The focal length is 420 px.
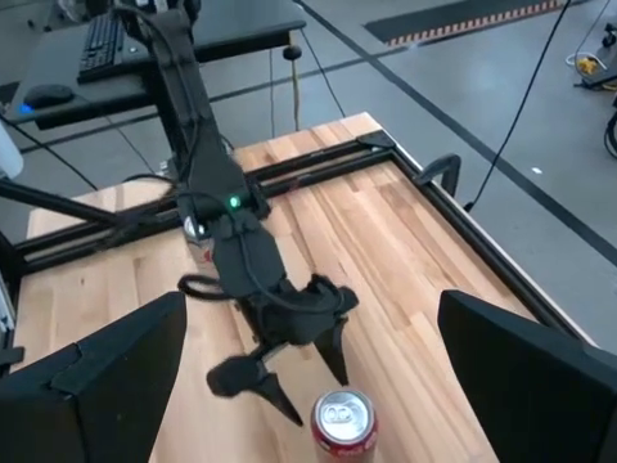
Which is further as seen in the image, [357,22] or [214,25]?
[357,22]

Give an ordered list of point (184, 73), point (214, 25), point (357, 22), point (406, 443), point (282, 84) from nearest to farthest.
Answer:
point (184, 73) → point (406, 443) → point (214, 25) → point (282, 84) → point (357, 22)

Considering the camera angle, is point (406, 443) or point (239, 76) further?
point (239, 76)

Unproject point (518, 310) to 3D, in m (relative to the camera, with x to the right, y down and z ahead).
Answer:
(0.292, 0.111, 0.601)

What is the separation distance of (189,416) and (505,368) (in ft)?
1.698

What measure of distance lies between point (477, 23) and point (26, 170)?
3.428 meters

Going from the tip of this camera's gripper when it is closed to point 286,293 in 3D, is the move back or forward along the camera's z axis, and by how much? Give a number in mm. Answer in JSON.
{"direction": "forward", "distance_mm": 294}

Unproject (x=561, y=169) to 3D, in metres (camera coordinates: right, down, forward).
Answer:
(1.239, -0.307, 2.137)

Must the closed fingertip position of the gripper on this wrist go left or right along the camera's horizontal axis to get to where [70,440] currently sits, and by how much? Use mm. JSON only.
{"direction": "left", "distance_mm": 36}

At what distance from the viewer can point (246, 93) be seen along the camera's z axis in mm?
2822

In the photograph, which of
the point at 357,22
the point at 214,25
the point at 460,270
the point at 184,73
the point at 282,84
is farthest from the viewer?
the point at 357,22

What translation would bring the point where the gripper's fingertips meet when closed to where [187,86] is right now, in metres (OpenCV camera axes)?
(-0.129, -0.170, 0.317)

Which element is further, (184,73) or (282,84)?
(282,84)

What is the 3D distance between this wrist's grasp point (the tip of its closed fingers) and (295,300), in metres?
0.296

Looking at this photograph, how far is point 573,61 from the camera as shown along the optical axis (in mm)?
2870

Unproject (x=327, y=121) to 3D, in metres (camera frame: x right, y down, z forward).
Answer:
(0.108, -0.670, 2.565)

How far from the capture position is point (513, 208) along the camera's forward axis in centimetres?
196.3

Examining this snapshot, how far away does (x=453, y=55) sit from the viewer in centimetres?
305.2

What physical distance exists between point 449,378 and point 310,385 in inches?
6.91

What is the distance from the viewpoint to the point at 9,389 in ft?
0.184

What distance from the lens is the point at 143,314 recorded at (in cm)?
8.7

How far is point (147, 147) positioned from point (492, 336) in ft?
8.530

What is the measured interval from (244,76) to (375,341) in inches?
109.34

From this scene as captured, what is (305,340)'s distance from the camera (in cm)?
41.4

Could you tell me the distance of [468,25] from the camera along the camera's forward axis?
11.074 ft

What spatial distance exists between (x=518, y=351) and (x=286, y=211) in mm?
696

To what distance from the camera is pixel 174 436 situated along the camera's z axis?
500 millimetres
